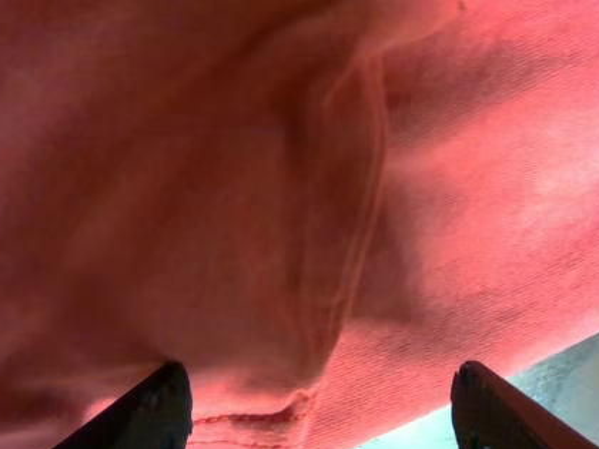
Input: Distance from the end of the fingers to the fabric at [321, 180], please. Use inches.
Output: approx. 1.7 inches
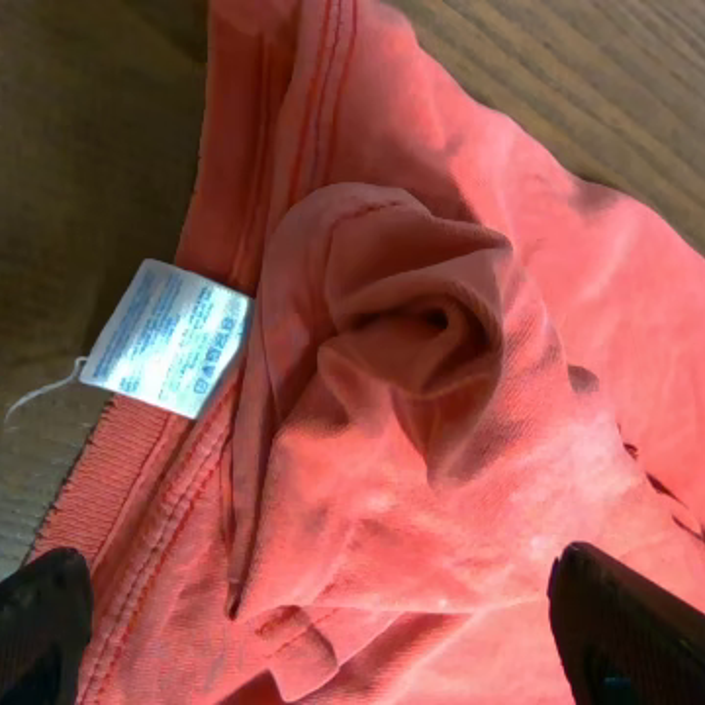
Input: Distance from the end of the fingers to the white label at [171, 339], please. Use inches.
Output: approx. 2.8 inches
